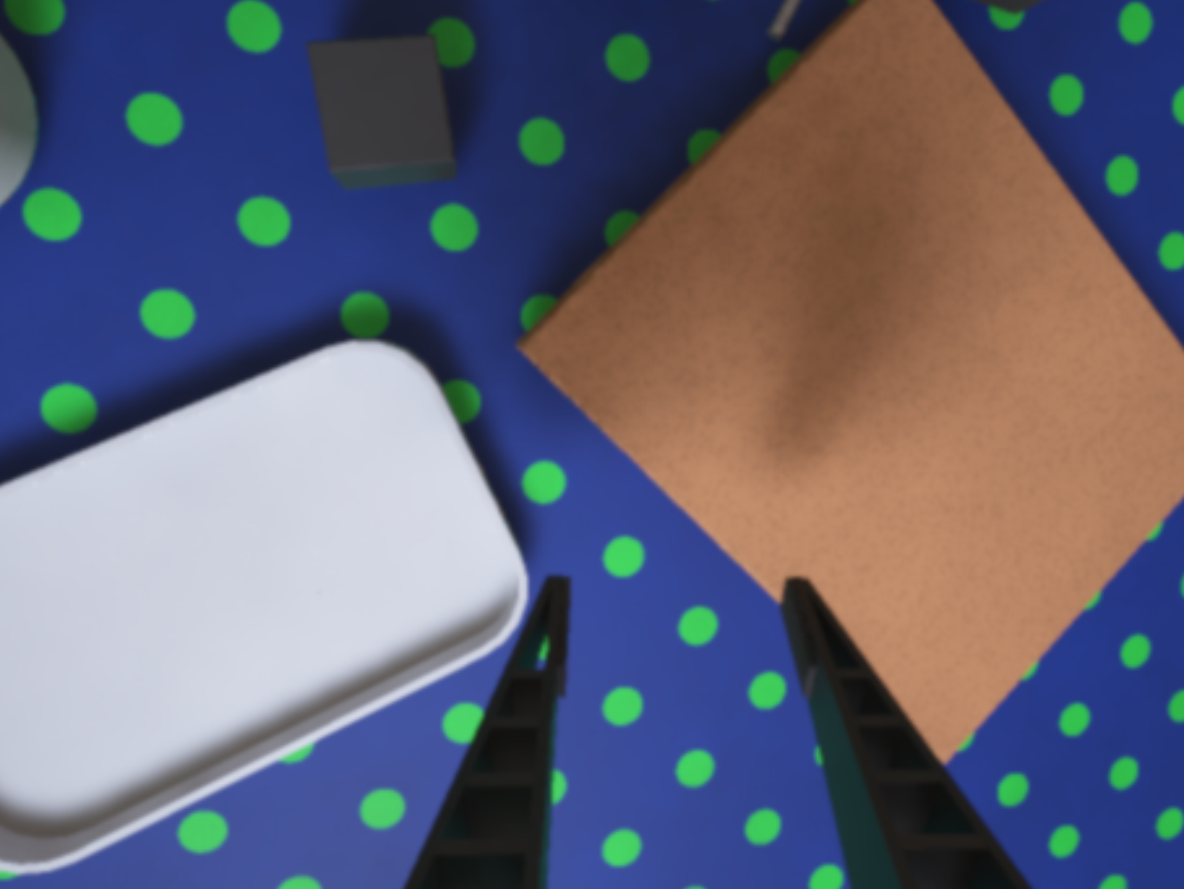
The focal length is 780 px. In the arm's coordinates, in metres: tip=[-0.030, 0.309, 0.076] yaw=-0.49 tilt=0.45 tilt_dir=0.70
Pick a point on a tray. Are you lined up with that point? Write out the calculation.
Tray: pixel (222, 598)
Where the gripper would land: (631, 532)
Error right in the image ≈ -0.104 m
Error up in the image ≈ -0.011 m
Image right, in the arm's axes = (cos(yaw), sin(yaw)) = (cos(-0.49), sin(-0.49)) = (0.882, -0.471)
Image up, in the arm's axes = (-sin(yaw), cos(yaw)) = (0.471, 0.882)
Move = error right * image right + error up * image up = -0.104 * (0.882, -0.471) + (-0.011) * (0.471, 0.882) = (-0.097, 0.039) m
Goal = tip + move = (-0.030, 0.309) + (-0.097, 0.039) = (-0.127, 0.348) m
Distance to move = sqrt((-0.097)^2 + 0.039^2) = 0.105 m
Lined up (within 0.02 m)? 0.105 >= 0.02, so no
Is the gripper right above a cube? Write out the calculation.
Cube: pixel (382, 110)
Where the gripper would land: (631, 532)
Error right in the image ≈ -0.063 m
Error up in the image ≈ 0.103 m
Image right, in the arm's axes = (cos(yaw), sin(yaw)) = (cos(-0.49), sin(-0.49)) = (0.882, -0.471)
Image up, in the arm's axes = (-sin(yaw), cos(yaw)) = (0.471, 0.882)
Move = error right * image right + error up * image up = -0.063 * (0.882, -0.471) + 0.103 * (0.471, 0.882) = (-0.007, 0.121) m
Goal = tip + move = (-0.030, 0.309) + (-0.007, 0.121) = (-0.037, 0.430) m
Distance to move = sqrt((-0.007)^2 + 0.121^2) = 0.121 m
Lined up (within 0.02 m)? 0.121 >= 0.02, so no
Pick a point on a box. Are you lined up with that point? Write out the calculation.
Box: pixel (893, 363)
Where the gripper would land: (631, 532)
Error right in the image ≈ 0.065 m
Error up in the image ≈ 0.050 m
Image right, in the arm's axes = (cos(yaw), sin(yaw)) = (cos(-0.49), sin(-0.49)) = (0.882, -0.471)
Image up, in the arm's axes = (-sin(yaw), cos(yaw)) = (0.471, 0.882)
Move = error right * image right + error up * image up = 0.065 * (0.882, -0.471) + 0.050 * (0.471, 0.882) = (0.081, 0.013) m
Goal = tip + move = (-0.030, 0.309) + (0.081, 0.013) = (0.051, 0.322) m
Distance to move = sqrt(0.081^2 + 0.013^2) = 0.082 m
Lined up (within 0.02 m)? 0.082 >= 0.02, so no
